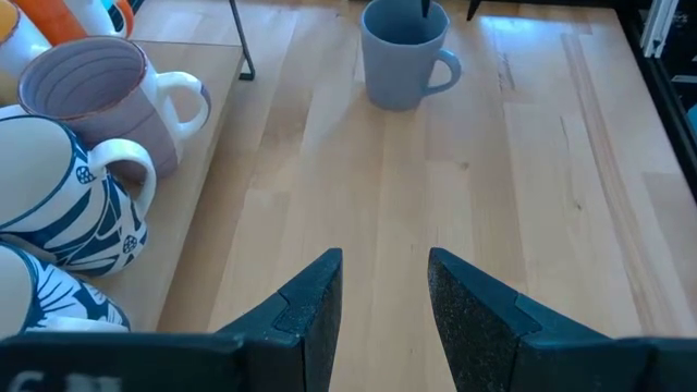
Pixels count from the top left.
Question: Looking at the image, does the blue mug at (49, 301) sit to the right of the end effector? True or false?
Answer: false

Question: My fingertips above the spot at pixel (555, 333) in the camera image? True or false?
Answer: true

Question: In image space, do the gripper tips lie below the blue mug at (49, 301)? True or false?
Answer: false

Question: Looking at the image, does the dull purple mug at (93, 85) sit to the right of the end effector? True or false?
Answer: false

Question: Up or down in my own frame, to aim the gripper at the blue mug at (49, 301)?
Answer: down

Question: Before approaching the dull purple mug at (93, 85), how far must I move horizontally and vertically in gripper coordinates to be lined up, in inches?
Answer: 8.7 in to the left and 1.8 in up

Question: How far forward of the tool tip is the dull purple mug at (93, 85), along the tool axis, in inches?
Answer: 7.9 in

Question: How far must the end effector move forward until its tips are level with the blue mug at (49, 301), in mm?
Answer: 54 mm

